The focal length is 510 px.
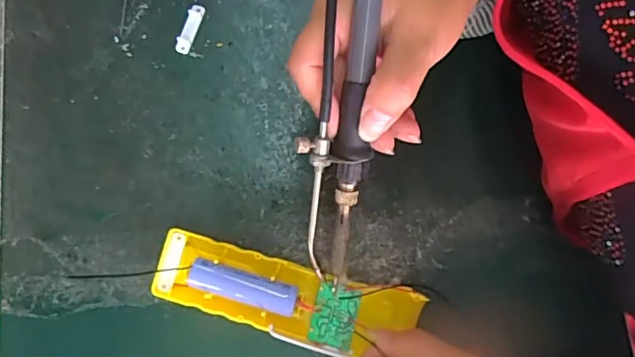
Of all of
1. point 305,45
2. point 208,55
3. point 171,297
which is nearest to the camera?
point 305,45

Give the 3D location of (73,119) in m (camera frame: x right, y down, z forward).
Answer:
(-0.170, -0.041, 0.338)

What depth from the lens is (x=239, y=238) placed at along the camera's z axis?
0.337m

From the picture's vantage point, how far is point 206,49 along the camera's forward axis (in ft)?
1.146

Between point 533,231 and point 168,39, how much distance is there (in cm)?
28.1

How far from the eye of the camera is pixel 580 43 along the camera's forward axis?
251 millimetres

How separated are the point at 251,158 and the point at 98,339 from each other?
15.0 cm

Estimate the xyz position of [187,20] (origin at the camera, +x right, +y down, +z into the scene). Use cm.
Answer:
(-9.4, -11.4, 34.8)

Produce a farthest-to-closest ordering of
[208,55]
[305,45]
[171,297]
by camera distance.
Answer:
[208,55] → [171,297] → [305,45]

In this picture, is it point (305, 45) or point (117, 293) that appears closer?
point (305, 45)

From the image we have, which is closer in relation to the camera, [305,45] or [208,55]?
[305,45]

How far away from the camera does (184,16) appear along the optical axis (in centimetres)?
34.9

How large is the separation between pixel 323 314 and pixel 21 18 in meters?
0.297

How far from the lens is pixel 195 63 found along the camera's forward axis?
0.347 m

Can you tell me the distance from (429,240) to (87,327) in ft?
0.744

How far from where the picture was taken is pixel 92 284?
1.068ft

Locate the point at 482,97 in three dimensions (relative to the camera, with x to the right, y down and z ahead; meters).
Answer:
(0.107, -0.054, 0.335)

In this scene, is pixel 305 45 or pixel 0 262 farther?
pixel 0 262

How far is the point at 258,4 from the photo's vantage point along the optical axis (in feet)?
1.170

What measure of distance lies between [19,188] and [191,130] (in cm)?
12.1

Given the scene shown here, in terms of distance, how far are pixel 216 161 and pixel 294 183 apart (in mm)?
55

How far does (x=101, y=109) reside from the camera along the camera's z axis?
341 millimetres

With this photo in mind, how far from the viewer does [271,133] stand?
0.344 metres
